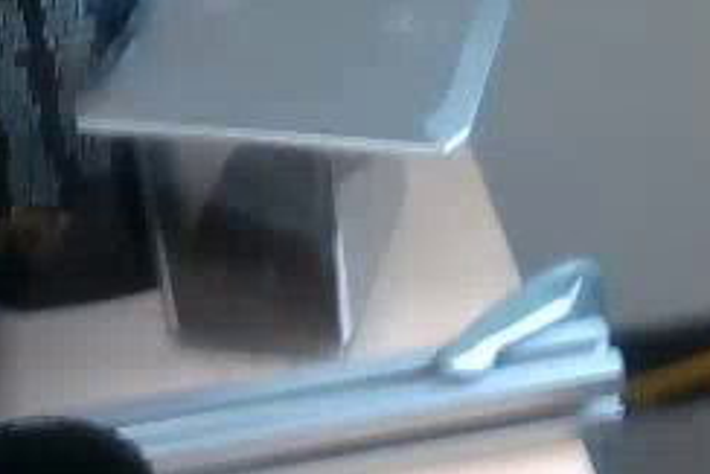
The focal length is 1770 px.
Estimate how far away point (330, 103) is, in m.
0.602
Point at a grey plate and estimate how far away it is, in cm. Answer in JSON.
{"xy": [330, 30], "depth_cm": 64.6}
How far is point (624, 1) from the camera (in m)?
1.338
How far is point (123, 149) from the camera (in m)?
0.676
